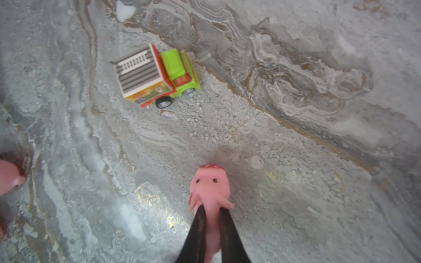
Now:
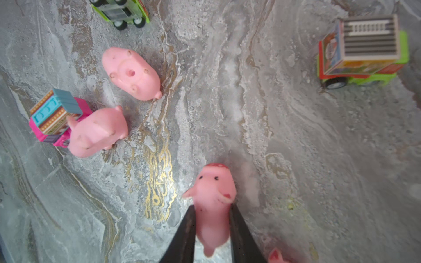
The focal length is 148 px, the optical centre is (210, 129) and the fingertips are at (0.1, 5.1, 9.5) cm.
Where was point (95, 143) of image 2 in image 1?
out of view
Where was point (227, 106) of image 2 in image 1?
[89, 160]
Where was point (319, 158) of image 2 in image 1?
[178, 171]
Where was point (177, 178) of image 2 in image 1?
[67, 251]
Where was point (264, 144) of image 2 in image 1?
[132, 180]
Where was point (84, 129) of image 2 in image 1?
out of view
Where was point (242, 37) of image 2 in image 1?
[81, 90]
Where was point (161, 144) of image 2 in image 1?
[41, 226]
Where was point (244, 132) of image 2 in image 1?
[111, 177]
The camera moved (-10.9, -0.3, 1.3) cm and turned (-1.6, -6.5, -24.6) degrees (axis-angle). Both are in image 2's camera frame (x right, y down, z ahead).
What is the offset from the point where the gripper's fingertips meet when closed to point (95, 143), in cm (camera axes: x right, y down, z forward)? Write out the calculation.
Same point in image 1: out of view, so can't triangulate
Estimated depth ≈ 12.0 cm
Right of the camera = (x - centre x) · depth / focal length = (95 - 210) · 12.0 / 148 = -9.3 cm
Down from the camera = (y - centre y) · depth / focal length = (143 - 129) · 12.0 / 148 = 1.1 cm
Offset = (right, down, depth) - fingertips = (-9.3, 1.1, 12.0) - (0.1, 5.1, 9.5) = (-9.4, -4.0, 2.5) cm
Between the fingers? no
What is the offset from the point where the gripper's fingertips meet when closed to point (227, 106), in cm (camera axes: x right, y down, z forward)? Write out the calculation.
Same point in image 1: (89, 160)
Lens distortion: small
With the camera's turn undone = (89, 160) rotated by (1.6, 6.5, 24.6) degrees = (114, 108)
Disparity in x = 114 - 227 = -113 px
Pixels from centre = 114 - 210 = -96 px
Depth = (focal length · move right - pixels from centre · move ahead) / disparity = (148 · (-10.9) - (-96) · 1.3) / (-113) = (-1613.2 - (-124.8)) / (-113) = -1488.4 / (-113) = 13.2 cm
Right of the camera = (x - centre x) · depth / focal length = (227 - 210) · 13.2 / 148 = 1.5 cm
Down from the camera = (y - centre y) · depth / focal length = (106 - 129) · 13.2 / 148 = -2.1 cm
Offset = (right, down, depth) - fingertips = (1.5, -2.1, 13.2) - (0.1, 5.1, 9.5) = (1.4, -7.2, 3.7) cm
Between the fingers? no
